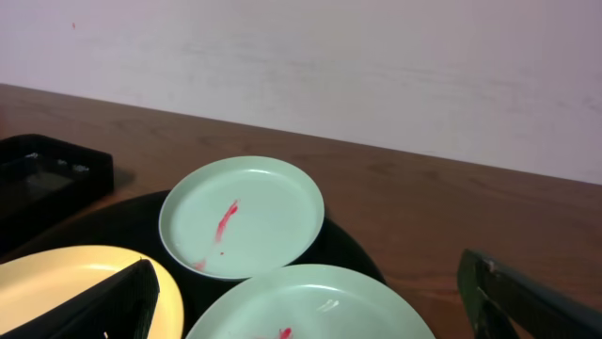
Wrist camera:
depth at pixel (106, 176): 39 cm
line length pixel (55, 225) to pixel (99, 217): 5 cm
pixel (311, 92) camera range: 57 cm
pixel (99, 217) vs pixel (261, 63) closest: pixel (99, 217)
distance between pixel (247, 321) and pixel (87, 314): 21 cm
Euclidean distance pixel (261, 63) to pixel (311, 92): 11 cm
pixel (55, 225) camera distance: 34 cm
